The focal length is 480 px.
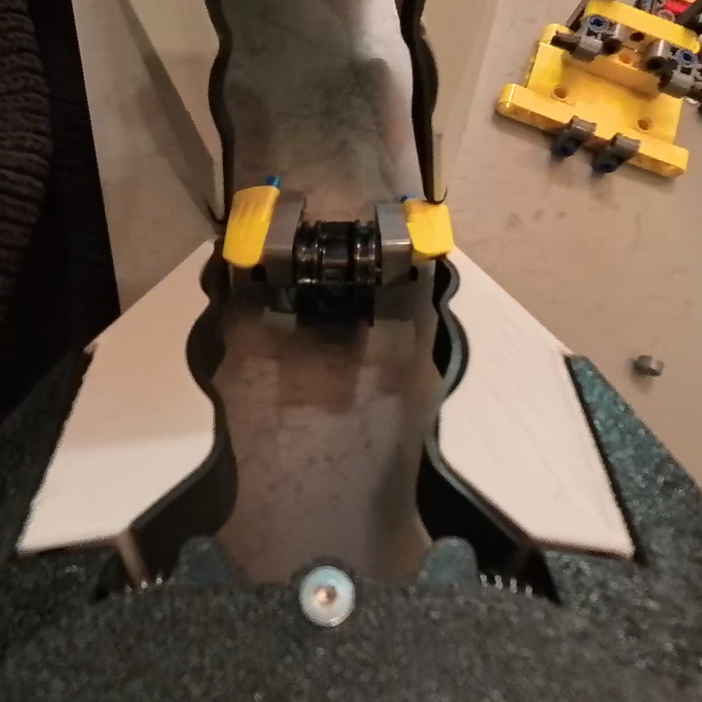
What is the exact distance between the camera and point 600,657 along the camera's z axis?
0.053 metres

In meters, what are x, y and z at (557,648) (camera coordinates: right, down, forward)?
(0.020, 0.029, 0.053)

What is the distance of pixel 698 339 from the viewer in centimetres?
16.9

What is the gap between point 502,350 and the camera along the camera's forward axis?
0.308 ft

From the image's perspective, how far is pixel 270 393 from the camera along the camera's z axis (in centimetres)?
14.8

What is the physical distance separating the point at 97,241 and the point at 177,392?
93 millimetres

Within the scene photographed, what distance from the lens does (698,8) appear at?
5.85 inches

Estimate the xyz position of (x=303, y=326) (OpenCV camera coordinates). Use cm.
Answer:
(-1.6, -1.0, 15.2)

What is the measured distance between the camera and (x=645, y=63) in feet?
0.512

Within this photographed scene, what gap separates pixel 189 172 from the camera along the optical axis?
151 mm

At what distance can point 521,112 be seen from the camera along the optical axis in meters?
0.163

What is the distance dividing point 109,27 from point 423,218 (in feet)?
0.428

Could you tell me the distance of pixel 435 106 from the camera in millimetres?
122

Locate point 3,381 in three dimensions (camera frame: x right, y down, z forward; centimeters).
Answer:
(-9.5, 0.7, 12.9)
